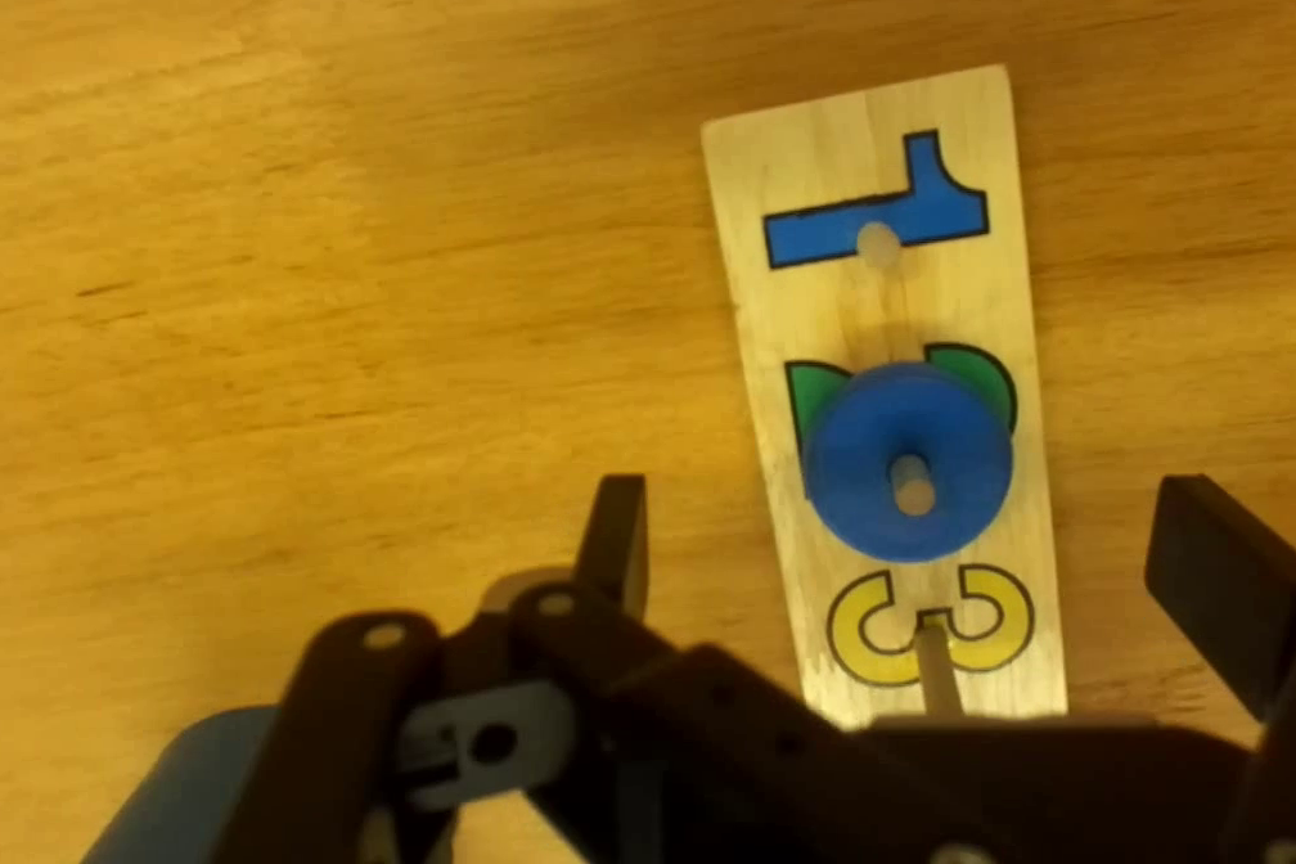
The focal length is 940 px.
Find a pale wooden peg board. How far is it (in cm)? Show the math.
Pixel: (805, 154)
Edge pixels: (753, 420), (1038, 388)
Apparent span = √((1038 − 753)² + (420 − 388)²) = 287 px
Real span ≈ 5.5 cm
Distance = focal length × real span ÷ apparent span = 940 × 5.5 ÷ 287 = 18.0 cm
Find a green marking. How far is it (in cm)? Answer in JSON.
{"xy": [971, 364], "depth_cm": 17.9}
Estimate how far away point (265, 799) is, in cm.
8.2
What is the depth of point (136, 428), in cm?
20.5
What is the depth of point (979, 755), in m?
0.091
